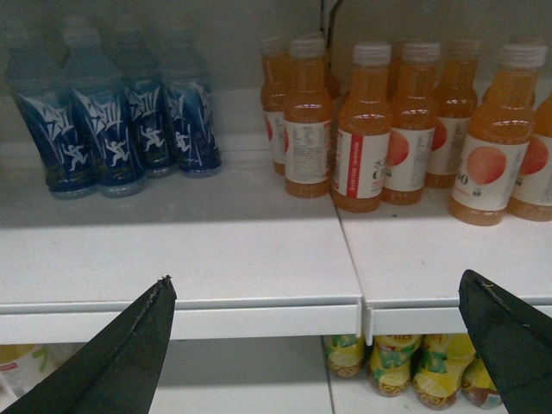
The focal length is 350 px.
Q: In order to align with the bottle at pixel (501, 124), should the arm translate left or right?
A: right
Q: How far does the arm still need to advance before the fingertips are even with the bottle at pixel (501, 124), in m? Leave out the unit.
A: 0.287
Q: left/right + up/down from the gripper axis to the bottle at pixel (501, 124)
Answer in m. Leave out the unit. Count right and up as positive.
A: 0.226, -0.032
